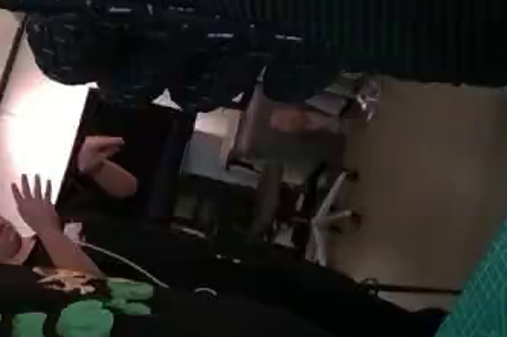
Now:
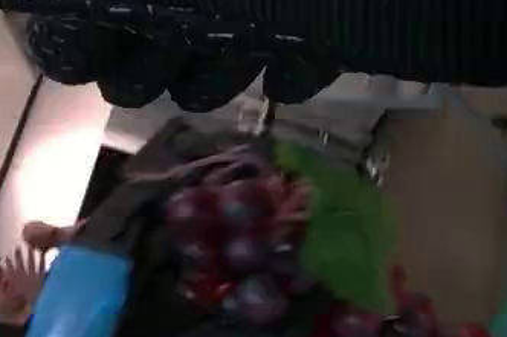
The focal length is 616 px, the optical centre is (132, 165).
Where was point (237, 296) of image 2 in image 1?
moved
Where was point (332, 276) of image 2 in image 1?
moved
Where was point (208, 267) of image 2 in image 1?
moved
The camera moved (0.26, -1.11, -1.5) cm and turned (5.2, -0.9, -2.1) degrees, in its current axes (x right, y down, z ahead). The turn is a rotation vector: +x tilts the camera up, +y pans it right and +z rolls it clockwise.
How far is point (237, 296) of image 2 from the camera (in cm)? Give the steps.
Match in image 1: it moved, so can't triangulate
Estimated depth: about 19.0 cm
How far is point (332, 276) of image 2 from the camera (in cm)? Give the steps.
Match in image 1: it moved, so can't triangulate
Estimated depth: about 19.1 cm
